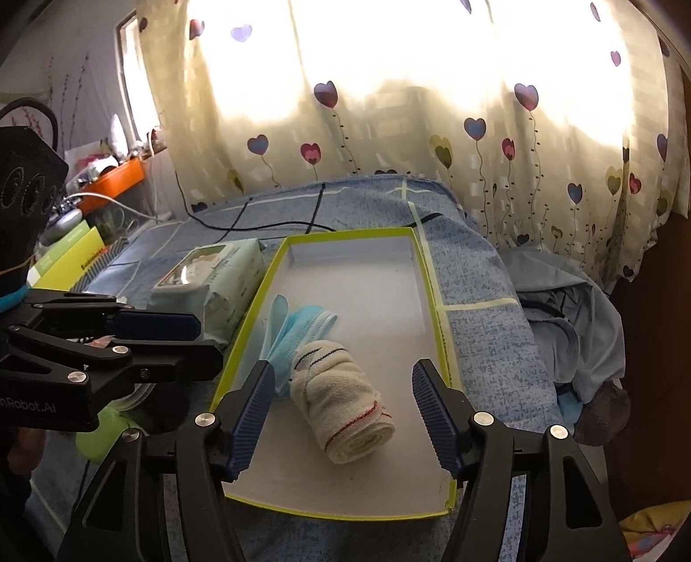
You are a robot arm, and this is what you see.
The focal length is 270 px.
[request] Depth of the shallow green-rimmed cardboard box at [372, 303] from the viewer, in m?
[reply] Estimated at 0.266m.
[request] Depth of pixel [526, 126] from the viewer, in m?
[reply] Estimated at 0.437m.
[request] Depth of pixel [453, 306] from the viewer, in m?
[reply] Estimated at 0.244m.
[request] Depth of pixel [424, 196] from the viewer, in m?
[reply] Estimated at 0.439m.
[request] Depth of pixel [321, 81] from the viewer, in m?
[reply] Estimated at 0.472m.
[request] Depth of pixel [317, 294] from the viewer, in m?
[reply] Estimated at 0.285m.
